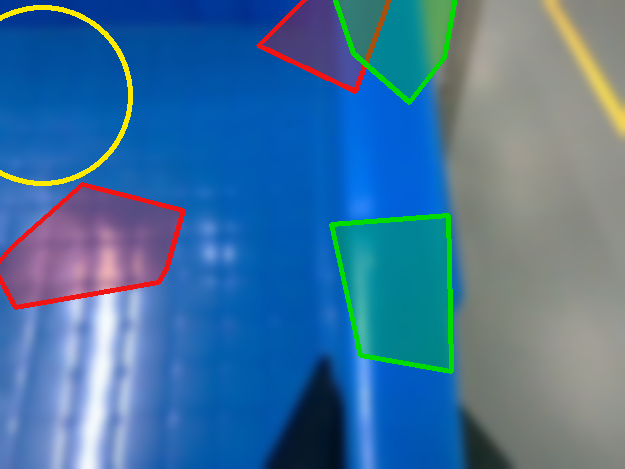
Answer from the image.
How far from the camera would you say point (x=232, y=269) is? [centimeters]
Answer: 24.1 cm.
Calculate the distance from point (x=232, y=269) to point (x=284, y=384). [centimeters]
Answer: 5.8 cm.
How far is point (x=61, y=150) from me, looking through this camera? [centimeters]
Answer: 27.0 cm.
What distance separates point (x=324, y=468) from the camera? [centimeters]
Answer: 6.9 cm.
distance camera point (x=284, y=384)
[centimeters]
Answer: 22.2 cm.
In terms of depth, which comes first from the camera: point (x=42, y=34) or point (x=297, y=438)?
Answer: Point (x=297, y=438).
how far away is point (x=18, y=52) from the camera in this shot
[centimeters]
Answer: 29.3 cm.
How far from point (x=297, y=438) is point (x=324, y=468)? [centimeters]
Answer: 0.6 cm.
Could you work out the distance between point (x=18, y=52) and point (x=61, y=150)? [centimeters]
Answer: 7.0 cm.
